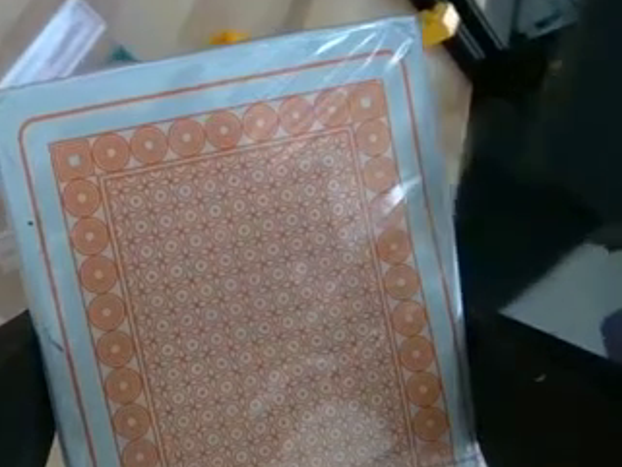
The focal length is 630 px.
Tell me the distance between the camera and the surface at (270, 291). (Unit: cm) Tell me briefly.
Depth: 10.1 centimetres.
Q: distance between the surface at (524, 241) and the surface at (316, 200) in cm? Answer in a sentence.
They're about 9.9 centimetres apart.
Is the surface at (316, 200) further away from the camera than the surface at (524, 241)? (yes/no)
No.
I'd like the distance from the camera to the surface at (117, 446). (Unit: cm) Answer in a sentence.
It's roughly 9.2 centimetres from the lens.
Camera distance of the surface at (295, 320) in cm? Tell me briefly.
Around 10.2 centimetres.
